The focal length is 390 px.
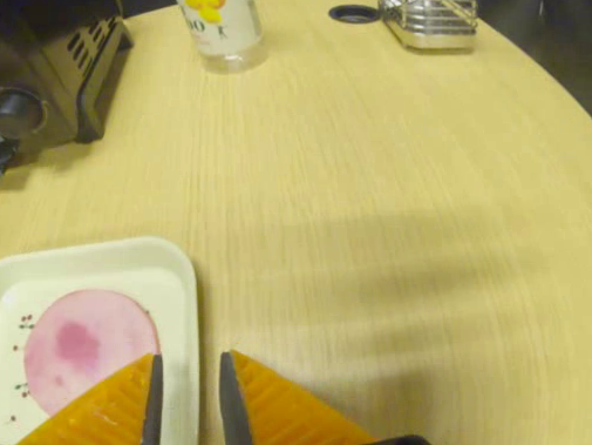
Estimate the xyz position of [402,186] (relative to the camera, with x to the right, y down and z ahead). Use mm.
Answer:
(62, -22, 210)

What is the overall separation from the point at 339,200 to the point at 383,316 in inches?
2.95

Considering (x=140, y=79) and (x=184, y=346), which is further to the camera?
(x=140, y=79)

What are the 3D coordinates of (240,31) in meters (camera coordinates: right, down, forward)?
(-0.034, -0.171, 0.261)

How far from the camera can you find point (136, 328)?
158 millimetres

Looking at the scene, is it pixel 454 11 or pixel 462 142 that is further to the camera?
pixel 454 11

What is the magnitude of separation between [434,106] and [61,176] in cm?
28.0

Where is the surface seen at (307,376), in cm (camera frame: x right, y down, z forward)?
(0.9, 7.4, 15.1)

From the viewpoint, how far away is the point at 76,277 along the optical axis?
0.18 m

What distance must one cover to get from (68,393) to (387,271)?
0.16 metres

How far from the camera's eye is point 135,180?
0.22 metres

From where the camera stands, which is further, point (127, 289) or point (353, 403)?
point (127, 289)

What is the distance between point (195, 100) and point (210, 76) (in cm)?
3.7

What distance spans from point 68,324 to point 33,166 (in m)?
0.17

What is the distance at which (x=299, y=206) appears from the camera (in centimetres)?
20.5

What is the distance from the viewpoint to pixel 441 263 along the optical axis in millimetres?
180

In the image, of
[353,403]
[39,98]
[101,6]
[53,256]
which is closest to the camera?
[353,403]

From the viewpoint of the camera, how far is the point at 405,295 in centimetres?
17.2

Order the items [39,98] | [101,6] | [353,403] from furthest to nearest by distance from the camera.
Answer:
[101,6], [39,98], [353,403]

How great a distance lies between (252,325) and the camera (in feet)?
0.54

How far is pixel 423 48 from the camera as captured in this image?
0.30 m

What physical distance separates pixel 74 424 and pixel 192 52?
1.164 ft

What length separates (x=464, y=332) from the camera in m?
0.16
